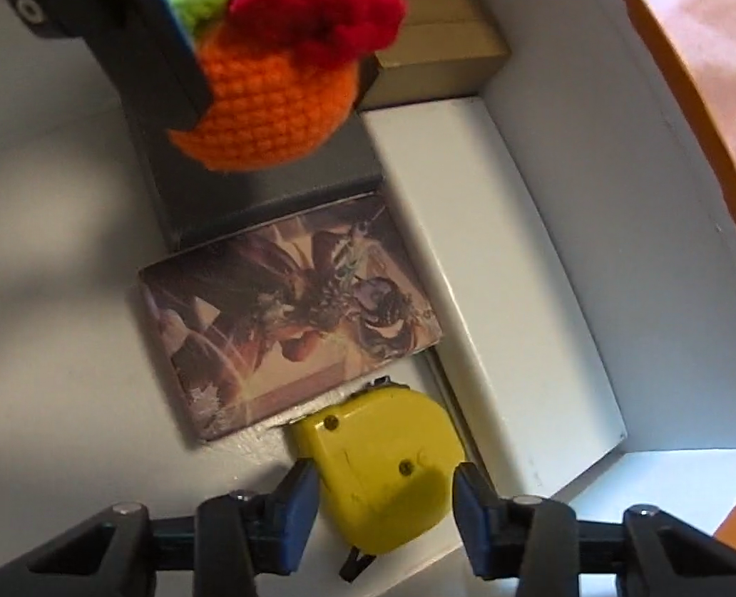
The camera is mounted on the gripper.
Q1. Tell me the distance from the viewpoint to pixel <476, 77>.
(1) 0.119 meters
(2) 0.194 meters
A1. 2

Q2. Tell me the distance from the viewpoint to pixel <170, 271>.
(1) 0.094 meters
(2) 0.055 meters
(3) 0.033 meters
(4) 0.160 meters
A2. 4

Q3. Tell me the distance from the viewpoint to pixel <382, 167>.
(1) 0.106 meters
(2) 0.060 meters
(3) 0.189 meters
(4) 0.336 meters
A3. 3

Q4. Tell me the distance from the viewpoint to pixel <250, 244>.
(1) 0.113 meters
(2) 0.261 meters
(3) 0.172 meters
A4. 3

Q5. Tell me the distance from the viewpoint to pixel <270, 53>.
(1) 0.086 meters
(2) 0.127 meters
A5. 1

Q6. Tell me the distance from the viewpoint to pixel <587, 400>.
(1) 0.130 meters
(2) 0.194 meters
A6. 2

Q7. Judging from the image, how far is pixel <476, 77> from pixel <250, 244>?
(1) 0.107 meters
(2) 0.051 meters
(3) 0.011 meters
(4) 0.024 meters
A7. 1

